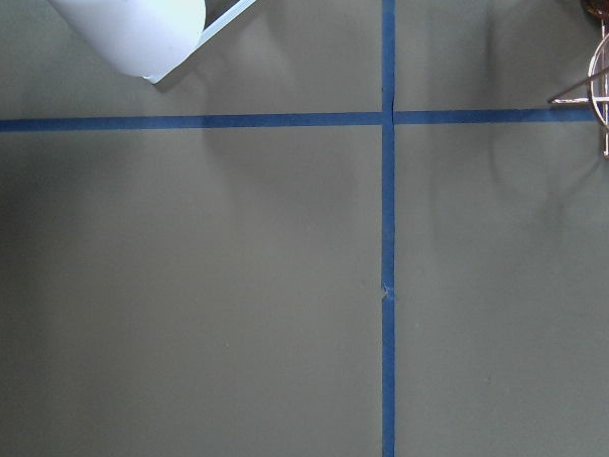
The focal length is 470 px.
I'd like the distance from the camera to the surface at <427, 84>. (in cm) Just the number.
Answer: 35.7
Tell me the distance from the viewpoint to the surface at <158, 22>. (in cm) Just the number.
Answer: 24.4
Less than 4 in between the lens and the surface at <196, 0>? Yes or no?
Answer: no
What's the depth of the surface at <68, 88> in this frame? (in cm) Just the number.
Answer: 37.0
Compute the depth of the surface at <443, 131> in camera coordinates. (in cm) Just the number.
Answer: 35.8
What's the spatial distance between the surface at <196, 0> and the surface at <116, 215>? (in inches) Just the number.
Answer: 7.2
